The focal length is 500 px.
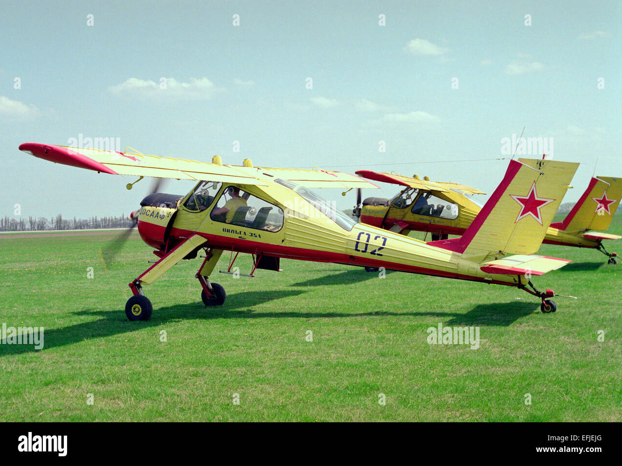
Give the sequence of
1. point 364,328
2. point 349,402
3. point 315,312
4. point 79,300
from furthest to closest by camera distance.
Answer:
point 79,300, point 315,312, point 364,328, point 349,402

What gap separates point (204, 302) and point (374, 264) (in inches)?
191

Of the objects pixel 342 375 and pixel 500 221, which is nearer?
pixel 342 375

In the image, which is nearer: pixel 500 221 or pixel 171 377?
pixel 171 377

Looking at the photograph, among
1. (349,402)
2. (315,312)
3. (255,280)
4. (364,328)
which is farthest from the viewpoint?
(255,280)

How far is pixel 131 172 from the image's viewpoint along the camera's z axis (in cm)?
958

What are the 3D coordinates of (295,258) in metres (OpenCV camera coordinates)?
(-0.35, 0.61, 11.63)

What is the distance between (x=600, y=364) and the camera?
7.14 metres

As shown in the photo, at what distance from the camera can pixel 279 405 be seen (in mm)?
6007

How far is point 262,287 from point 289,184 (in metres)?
4.83

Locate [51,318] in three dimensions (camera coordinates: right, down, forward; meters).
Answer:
(-6.03, 1.99, 11.49)

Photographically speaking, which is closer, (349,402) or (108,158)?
(349,402)

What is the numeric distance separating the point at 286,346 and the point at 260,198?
4.20 m

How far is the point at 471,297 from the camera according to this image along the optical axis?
12.5 meters

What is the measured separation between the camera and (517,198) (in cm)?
985

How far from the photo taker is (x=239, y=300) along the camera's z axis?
44.9 feet

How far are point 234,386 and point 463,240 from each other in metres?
6.02

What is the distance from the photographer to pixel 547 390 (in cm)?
622

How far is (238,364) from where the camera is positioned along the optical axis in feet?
25.2

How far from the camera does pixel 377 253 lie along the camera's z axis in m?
10.8

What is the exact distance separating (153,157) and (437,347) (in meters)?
7.43

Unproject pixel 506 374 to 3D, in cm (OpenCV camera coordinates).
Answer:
(268, 195, 681)

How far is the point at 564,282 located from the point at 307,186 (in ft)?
26.8
